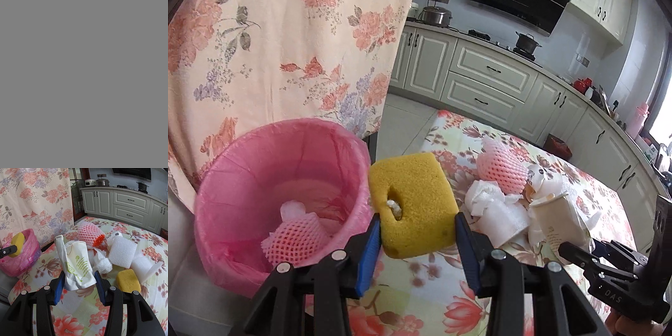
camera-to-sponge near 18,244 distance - 15 cm
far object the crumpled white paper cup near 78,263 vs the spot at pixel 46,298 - The crumpled white paper cup near 78,263
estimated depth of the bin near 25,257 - 24 cm
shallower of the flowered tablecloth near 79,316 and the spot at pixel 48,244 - The flowered tablecloth near 79,316
